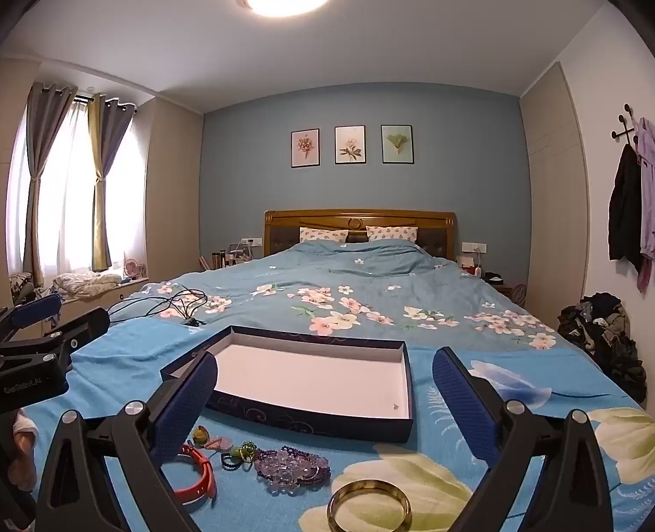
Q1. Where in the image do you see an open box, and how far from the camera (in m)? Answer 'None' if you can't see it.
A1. (305, 419), 0.23 metres

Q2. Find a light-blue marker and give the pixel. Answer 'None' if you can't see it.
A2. None

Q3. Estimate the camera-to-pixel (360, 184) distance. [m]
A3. 2.40

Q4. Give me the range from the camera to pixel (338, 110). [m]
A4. 2.35

